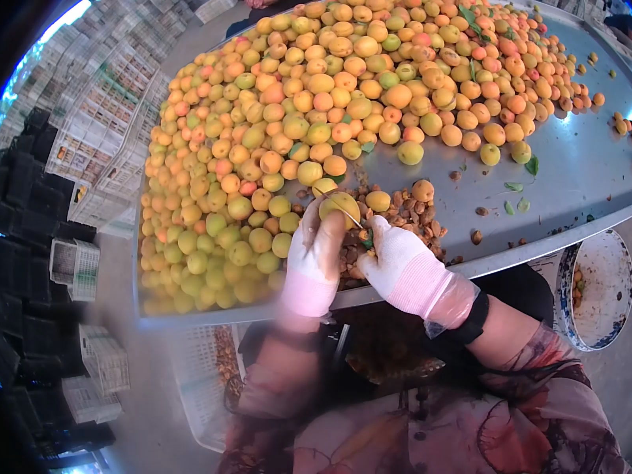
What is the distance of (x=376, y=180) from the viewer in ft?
1.397

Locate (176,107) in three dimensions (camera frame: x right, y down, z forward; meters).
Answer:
(-0.382, -0.343, 0.503)

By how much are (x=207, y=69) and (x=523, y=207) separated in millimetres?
755

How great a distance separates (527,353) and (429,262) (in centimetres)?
16.6

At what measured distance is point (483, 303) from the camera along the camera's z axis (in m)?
0.208

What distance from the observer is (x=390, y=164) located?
1.409ft

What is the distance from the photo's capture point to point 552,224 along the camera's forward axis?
28.9cm

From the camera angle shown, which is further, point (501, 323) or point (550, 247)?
point (550, 247)

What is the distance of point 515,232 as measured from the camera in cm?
31.8

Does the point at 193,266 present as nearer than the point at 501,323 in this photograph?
No

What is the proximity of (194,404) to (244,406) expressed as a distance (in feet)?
2.142

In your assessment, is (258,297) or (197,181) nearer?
(258,297)

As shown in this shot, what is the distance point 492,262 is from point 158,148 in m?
0.823

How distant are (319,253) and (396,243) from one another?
0.079 metres

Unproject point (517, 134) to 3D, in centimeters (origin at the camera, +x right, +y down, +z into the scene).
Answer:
(37.7, -20.6, 31.6)

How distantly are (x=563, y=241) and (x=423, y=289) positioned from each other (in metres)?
0.295

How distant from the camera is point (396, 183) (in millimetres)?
419

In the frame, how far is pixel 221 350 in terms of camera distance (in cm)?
87.1

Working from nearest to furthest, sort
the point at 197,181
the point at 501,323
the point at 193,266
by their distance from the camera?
the point at 501,323 → the point at 193,266 → the point at 197,181

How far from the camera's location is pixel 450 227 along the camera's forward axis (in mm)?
361

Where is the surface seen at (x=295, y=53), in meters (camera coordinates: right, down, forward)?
(-0.056, -0.383, 0.402)

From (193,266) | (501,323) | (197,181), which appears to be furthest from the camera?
(197,181)

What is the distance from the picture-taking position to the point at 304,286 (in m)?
0.252
